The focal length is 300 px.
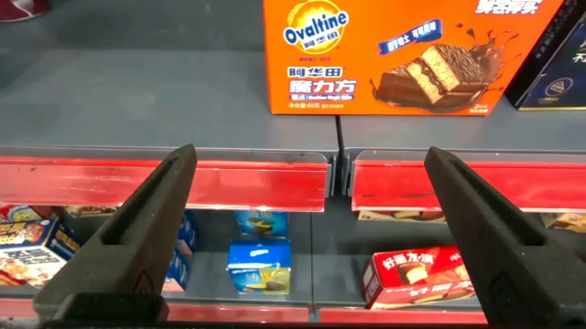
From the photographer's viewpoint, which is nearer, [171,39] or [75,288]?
[75,288]

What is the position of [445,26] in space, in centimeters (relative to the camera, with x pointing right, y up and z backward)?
(9.4, 8.4, -18.1)

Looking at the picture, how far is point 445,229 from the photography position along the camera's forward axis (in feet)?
1.994

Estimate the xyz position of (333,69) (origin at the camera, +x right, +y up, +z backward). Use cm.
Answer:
(2.9, 6.5, -20.5)

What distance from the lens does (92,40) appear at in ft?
1.056

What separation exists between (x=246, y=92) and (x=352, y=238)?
442mm

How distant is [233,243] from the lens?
46.7 cm

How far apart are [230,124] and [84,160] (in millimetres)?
109

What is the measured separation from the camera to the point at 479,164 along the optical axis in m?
0.208

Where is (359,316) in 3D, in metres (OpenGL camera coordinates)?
(0.119, -0.268, -0.524)

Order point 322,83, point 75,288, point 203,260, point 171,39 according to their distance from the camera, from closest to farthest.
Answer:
point 75,288 → point 322,83 → point 171,39 → point 203,260

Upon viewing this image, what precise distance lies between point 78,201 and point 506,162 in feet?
1.050

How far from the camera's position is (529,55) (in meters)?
0.222

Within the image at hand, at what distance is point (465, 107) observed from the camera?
227mm

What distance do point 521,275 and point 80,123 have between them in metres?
0.287

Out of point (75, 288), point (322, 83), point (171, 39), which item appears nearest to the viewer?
point (75, 288)

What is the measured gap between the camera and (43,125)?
9.43 inches

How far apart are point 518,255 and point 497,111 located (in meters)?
0.207

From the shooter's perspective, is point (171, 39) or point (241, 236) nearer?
point (171, 39)

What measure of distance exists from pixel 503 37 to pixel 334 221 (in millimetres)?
491

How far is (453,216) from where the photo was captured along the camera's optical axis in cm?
10.4

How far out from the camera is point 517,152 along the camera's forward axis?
211 mm

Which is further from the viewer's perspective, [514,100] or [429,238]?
[429,238]
